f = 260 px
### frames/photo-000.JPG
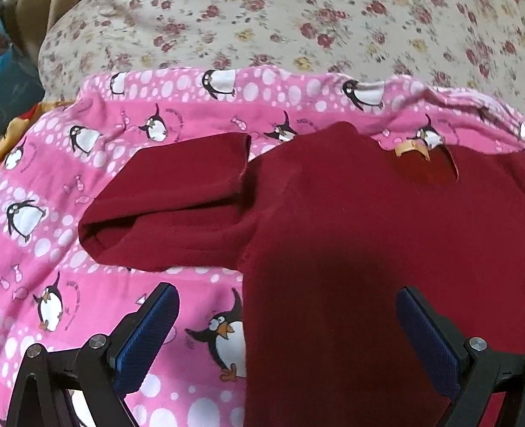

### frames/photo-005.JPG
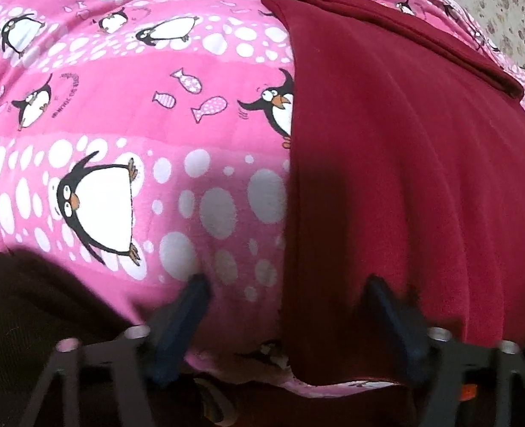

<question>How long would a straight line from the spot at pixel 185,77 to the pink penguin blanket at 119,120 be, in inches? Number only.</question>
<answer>1.8</answer>
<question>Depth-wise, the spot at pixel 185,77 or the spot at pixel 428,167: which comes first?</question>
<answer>spot at pixel 428,167</answer>
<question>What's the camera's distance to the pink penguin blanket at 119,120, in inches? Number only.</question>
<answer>4.8</answer>
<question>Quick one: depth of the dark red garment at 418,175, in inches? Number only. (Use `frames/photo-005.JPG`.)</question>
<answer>4.2</answer>
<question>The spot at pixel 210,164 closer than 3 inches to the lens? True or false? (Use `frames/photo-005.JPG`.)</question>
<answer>false</answer>
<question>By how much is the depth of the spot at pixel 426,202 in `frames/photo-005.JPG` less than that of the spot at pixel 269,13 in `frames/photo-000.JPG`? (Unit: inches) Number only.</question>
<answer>8.1</answer>
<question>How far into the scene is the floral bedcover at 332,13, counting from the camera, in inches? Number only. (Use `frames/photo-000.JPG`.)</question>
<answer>11.1</answer>
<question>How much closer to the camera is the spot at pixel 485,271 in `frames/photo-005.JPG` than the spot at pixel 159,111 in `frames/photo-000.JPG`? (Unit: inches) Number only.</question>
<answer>9.4</answer>
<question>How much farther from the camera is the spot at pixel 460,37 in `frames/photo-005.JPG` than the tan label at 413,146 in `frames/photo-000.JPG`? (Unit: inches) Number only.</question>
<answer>1.9</answer>
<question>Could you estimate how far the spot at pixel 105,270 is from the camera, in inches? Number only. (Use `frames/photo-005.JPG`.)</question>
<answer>4.4</answer>
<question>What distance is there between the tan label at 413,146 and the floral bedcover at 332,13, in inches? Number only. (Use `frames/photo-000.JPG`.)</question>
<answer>8.6</answer>
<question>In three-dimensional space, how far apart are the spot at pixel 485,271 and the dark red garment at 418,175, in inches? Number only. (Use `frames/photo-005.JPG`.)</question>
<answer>2.8</answer>
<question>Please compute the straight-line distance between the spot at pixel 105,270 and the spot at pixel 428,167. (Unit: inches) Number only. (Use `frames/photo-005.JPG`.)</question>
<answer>6.5</answer>
